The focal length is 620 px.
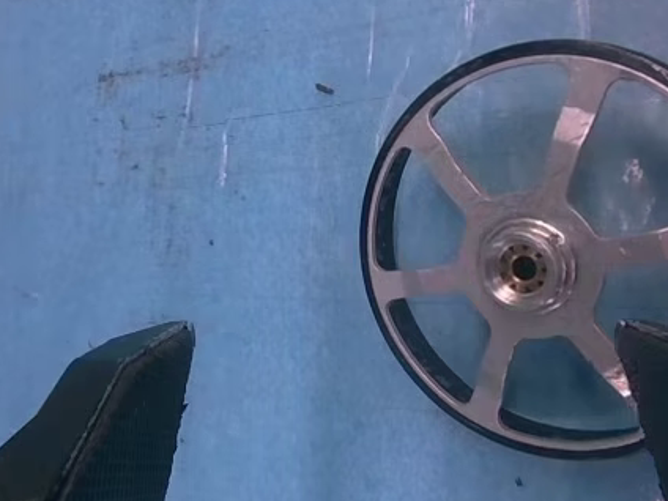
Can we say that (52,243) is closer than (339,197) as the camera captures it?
No

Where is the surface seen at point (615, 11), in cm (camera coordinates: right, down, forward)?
(6.5, -5.5, 14.4)

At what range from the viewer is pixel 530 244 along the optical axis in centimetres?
12.3

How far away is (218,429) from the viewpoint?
197mm

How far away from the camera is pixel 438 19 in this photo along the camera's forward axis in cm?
16.5

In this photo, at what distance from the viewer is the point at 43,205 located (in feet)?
0.787

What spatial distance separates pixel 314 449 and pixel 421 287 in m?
0.072

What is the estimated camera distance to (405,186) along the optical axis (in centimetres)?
16.8

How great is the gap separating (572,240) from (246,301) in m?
0.105

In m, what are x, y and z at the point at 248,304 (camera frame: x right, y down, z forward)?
(-0.027, 0.017, 0.192)

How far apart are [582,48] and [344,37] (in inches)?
3.00

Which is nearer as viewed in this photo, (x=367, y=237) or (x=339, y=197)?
(x=367, y=237)

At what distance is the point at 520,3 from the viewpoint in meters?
0.155

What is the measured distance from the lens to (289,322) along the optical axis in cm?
18.5

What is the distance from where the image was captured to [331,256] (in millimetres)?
178

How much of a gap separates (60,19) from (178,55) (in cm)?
6.3

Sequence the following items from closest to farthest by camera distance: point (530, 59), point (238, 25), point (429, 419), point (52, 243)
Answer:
point (530, 59) → point (429, 419) → point (238, 25) → point (52, 243)
